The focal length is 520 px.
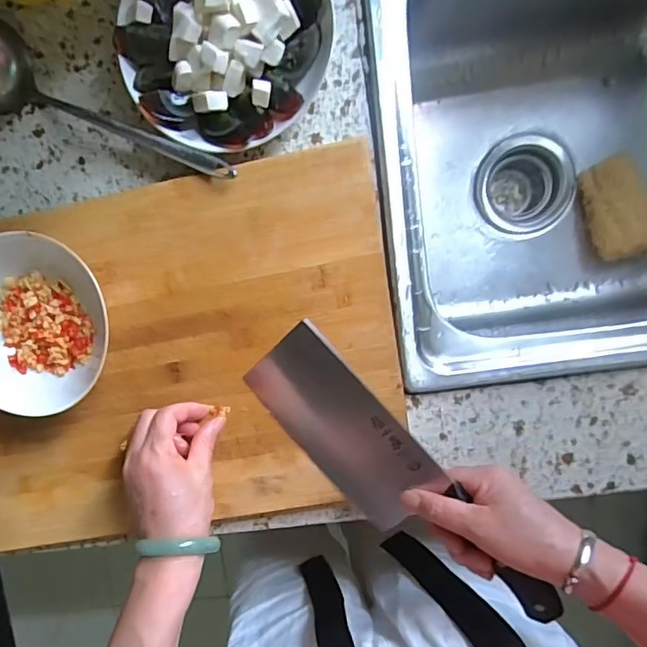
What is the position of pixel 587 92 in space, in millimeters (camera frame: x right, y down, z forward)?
(282, -247, 709)

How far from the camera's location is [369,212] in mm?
451

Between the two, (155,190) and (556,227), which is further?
(556,227)

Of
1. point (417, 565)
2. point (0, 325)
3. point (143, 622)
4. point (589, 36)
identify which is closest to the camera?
point (143, 622)

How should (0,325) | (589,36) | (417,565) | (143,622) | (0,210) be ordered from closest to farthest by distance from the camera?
(143,622)
(0,325)
(0,210)
(417,565)
(589,36)

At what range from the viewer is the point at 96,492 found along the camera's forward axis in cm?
42.1

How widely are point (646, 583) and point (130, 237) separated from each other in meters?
0.444

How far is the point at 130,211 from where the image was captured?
1.417 feet

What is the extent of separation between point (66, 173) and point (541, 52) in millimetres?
547

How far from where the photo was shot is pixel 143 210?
0.432m

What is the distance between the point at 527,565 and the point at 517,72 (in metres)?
0.572

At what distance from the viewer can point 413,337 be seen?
0.470m

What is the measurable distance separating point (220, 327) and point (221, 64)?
198 millimetres

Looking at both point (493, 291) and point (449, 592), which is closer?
point (449, 592)

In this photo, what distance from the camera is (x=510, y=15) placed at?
666 millimetres

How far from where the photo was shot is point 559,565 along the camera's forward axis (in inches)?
14.06

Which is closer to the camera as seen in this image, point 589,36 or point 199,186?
point 199,186

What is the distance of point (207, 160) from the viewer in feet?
1.419

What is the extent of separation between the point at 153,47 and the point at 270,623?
539 mm

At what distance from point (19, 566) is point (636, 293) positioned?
143.1 centimetres

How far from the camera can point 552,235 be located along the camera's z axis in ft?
2.327

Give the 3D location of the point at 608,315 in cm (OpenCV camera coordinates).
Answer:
(32.7, 0.2, 70.5)

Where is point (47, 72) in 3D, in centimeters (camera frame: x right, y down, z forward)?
(-24.1, -21.2, 44.9)
